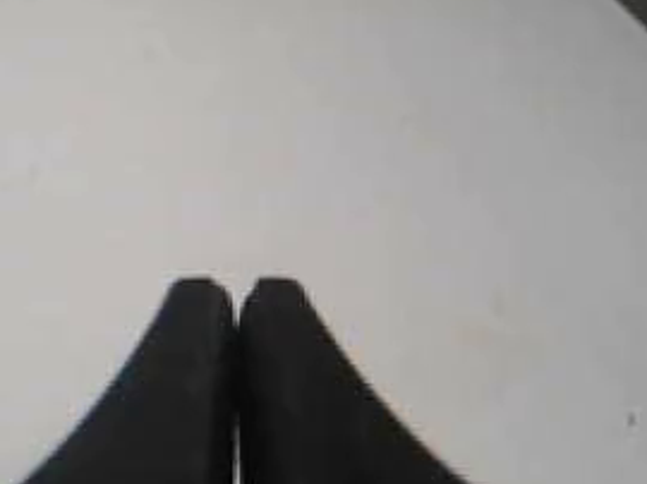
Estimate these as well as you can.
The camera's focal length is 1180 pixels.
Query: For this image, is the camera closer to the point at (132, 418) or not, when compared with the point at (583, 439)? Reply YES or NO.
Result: YES
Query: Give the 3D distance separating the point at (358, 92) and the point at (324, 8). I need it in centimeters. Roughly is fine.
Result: roughly 9 cm
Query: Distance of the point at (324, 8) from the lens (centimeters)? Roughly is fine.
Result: roughly 62 cm
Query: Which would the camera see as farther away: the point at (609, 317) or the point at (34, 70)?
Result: the point at (34, 70)
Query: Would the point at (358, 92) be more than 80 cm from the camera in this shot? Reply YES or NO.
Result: NO
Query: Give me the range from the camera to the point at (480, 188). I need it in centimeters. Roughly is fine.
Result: roughly 48 cm
